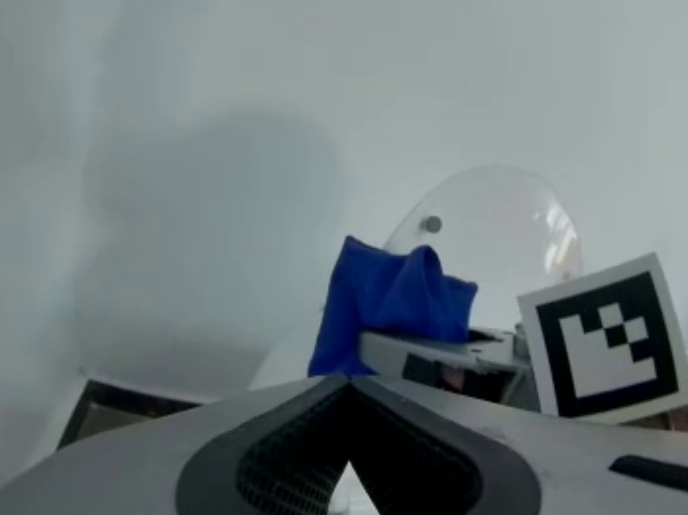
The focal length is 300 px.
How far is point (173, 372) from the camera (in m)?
0.590
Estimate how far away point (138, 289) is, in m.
0.513
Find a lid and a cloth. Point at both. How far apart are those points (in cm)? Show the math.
Lid: pixel (492, 215), depth ~ 28.8 cm
Cloth: pixel (390, 303), depth ~ 19.8 cm
Offset across the image ~ 14.0 cm
Depth offset = 28.8 - 19.8 = 9.0 cm
Straight-line distance = sqrt(offset across the image**2 + depth offset**2) = sqrt(14.0**2 + 9.0**2) = 16.6 cm
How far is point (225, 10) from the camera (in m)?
0.394
